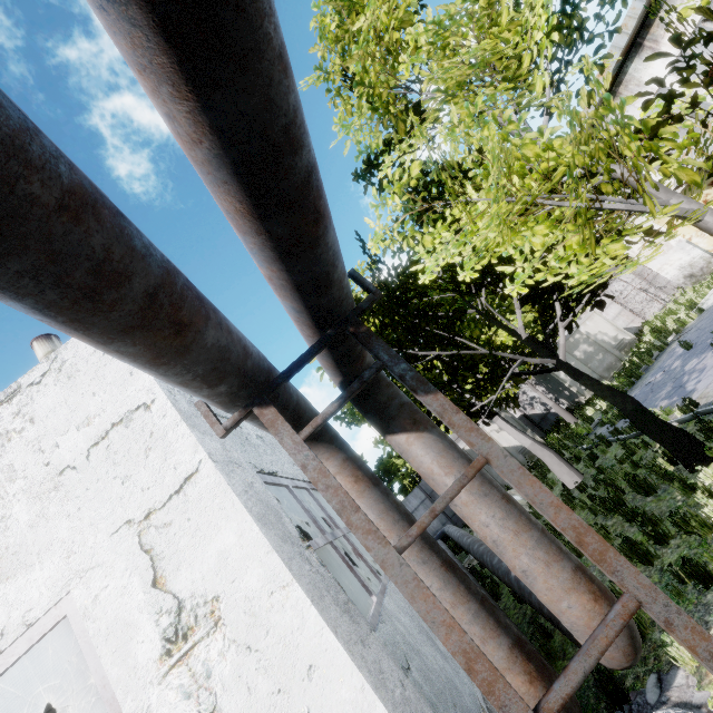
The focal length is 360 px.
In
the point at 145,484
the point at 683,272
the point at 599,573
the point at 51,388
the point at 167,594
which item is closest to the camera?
the point at 167,594

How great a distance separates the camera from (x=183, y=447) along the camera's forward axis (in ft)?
13.4

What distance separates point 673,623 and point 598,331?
2468 centimetres

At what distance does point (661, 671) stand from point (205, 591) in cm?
554

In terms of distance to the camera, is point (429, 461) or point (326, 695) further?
point (429, 461)

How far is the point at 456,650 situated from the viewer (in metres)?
2.10

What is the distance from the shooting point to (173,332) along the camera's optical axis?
1.83 metres

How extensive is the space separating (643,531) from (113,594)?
7995mm

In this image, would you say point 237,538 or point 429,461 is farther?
point 429,461

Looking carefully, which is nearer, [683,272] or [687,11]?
[687,11]

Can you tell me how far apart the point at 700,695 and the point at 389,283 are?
25.4ft

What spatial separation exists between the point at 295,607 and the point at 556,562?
2601 mm

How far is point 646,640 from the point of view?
4.92 metres

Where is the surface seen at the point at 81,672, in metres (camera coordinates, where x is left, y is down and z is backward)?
(8.92, 10.26, -11.59)

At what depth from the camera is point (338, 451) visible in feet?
14.1

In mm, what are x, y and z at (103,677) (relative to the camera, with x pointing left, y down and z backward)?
(2402, 3046, -3379)

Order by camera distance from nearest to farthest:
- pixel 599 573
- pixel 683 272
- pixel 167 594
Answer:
pixel 167 594 → pixel 599 573 → pixel 683 272

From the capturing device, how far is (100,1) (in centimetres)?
106

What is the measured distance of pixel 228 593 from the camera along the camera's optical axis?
3473 millimetres

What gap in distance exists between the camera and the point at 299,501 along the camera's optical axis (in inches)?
240

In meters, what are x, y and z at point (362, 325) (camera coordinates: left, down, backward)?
(-0.05, -0.26, -2.98)

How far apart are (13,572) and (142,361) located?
12.9 ft

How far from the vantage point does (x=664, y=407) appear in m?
11.0
